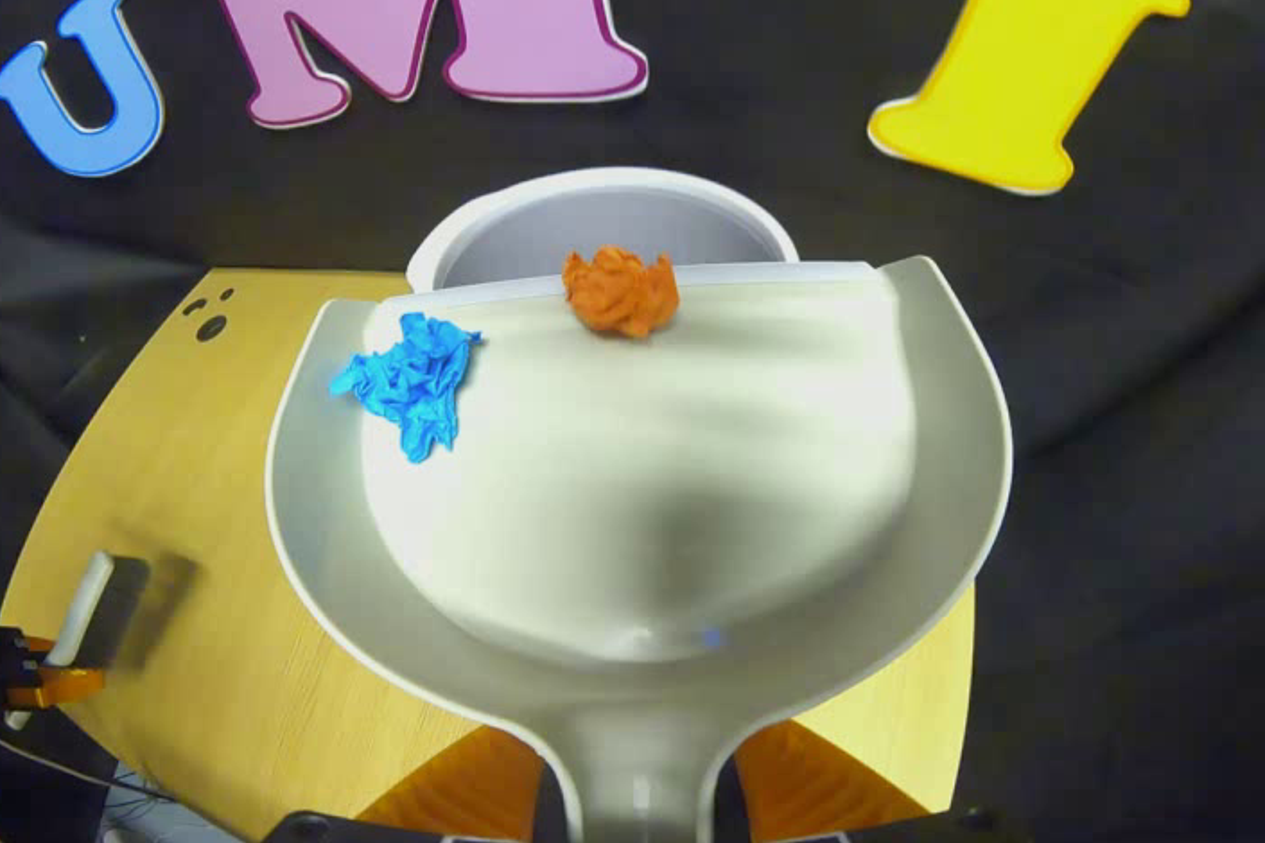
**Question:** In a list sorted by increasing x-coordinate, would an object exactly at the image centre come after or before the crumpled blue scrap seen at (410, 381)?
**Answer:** After

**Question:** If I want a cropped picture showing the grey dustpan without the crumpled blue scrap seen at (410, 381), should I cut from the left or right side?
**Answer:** Left

